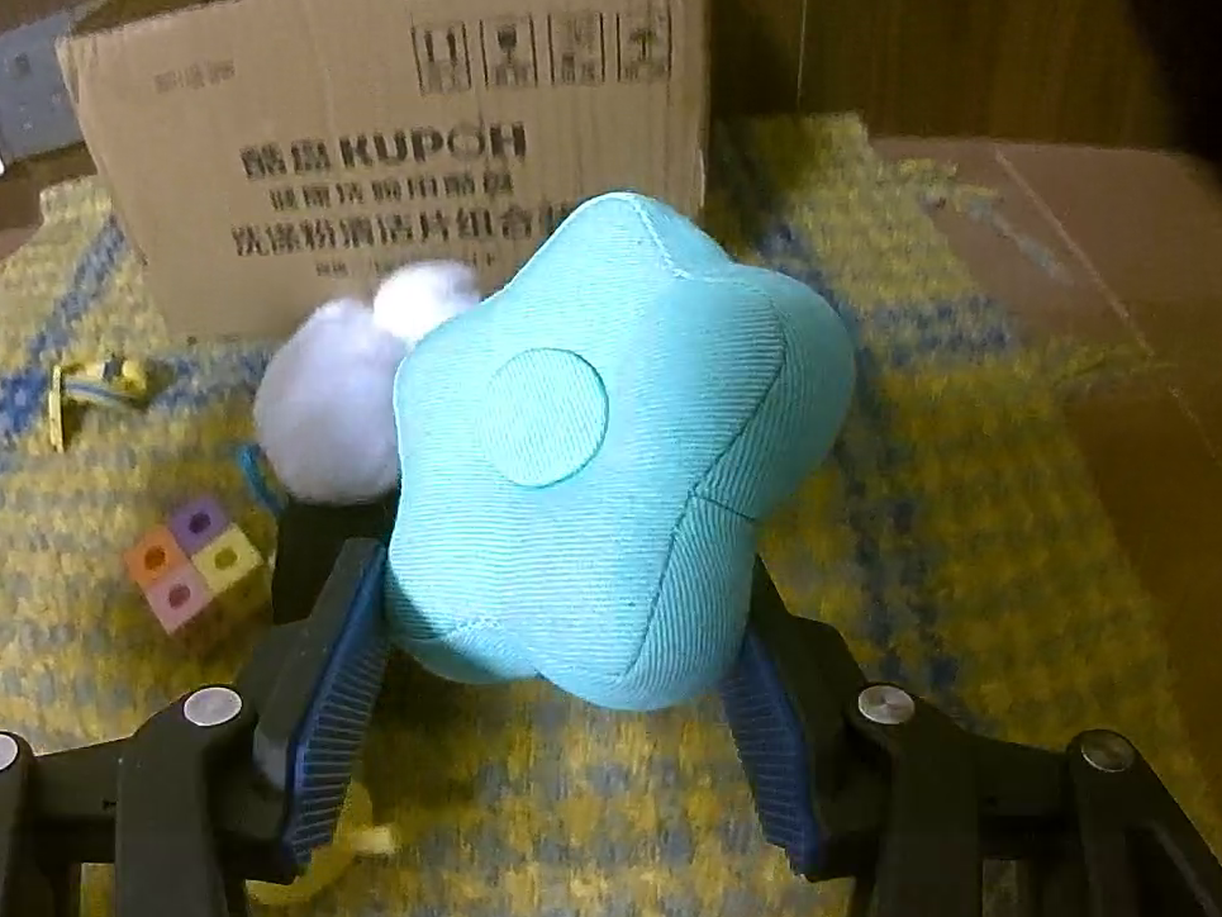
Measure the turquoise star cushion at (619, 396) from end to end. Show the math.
True span ≈ 7.1 cm
Edges: (489, 681), (696, 228)
Span in pixels = √((696 - 489)² + (681 - 228)²) = 498 px
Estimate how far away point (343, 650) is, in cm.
8.5
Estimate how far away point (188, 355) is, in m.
0.324
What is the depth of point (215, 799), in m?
0.060
